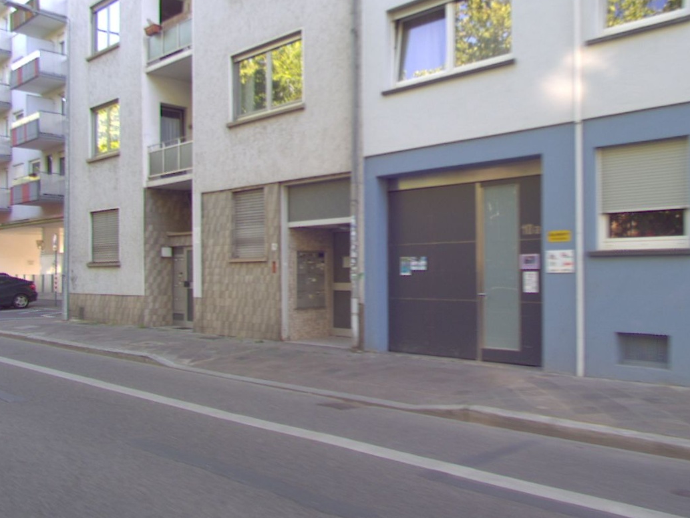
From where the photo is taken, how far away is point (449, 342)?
10717 millimetres

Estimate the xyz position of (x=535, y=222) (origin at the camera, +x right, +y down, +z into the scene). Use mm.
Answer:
(2802, -510, 9616)

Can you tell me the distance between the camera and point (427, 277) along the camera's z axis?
11.0 m

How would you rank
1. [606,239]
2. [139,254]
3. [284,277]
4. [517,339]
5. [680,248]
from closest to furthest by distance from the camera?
[680,248] < [606,239] < [517,339] < [284,277] < [139,254]

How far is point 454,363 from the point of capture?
10.4 m

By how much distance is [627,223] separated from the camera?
27.8 feet

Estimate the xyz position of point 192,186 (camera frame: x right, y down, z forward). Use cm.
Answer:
(-347, -160, 1549)

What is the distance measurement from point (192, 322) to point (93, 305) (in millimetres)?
3090

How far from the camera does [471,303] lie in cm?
1040

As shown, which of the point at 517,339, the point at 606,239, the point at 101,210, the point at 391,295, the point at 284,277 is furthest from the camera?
the point at 101,210

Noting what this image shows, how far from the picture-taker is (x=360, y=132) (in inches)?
461

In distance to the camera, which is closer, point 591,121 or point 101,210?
point 591,121

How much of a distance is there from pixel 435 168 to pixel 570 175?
2.37 metres

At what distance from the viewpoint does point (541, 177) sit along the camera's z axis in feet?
31.0

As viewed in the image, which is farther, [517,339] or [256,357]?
[256,357]

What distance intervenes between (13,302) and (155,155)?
1494cm

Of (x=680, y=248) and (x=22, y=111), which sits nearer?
(x=680, y=248)

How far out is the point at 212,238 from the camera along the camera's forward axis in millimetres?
15020

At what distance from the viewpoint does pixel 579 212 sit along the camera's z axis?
28.7 ft

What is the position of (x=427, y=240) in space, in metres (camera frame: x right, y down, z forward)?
(1.37, -0.30, 10.98)

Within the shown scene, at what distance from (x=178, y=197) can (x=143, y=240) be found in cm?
148

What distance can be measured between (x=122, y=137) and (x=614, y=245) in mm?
13594

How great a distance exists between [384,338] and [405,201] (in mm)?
2327
